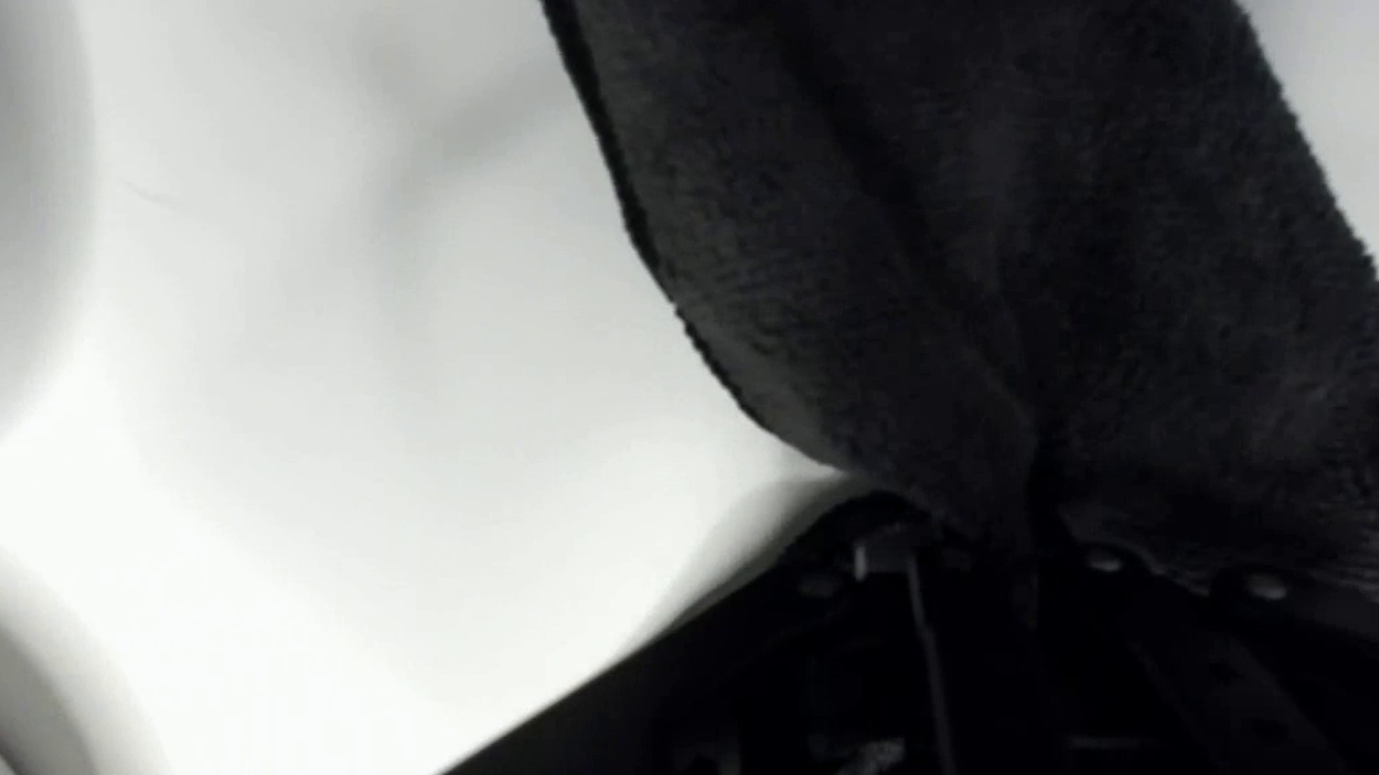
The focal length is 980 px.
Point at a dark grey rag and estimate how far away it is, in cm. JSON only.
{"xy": [1003, 254], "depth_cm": 15.2}
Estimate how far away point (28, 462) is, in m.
0.193
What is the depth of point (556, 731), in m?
0.095
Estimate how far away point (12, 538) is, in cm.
19.6
